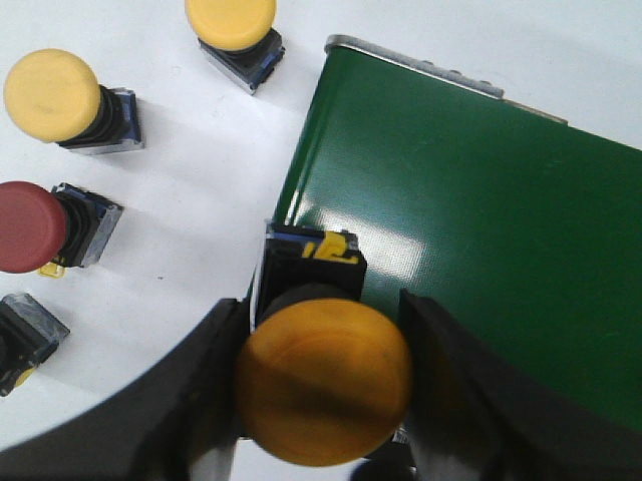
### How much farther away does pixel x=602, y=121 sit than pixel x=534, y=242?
around 7.4 centimetres

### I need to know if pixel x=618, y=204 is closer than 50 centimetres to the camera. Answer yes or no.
yes

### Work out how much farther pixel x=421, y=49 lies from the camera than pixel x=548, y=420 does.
around 22.0 centimetres

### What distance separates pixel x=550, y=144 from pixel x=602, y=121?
around 10.2 centimetres

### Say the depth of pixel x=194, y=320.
around 28.2 centimetres

